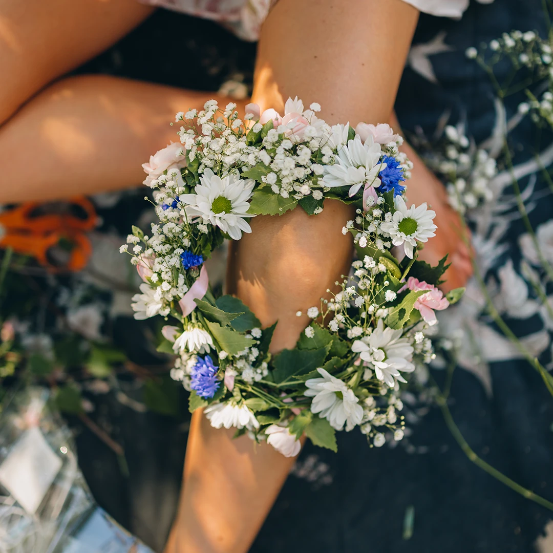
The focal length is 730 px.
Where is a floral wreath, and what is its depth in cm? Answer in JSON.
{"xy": [339, 326], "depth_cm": 52.5}
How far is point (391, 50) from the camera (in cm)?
55.6
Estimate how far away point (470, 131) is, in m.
0.740
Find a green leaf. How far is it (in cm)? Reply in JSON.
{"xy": [297, 363], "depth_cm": 52.6}
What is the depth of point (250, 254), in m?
0.545
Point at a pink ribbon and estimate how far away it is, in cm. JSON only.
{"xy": [194, 292], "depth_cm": 50.6}
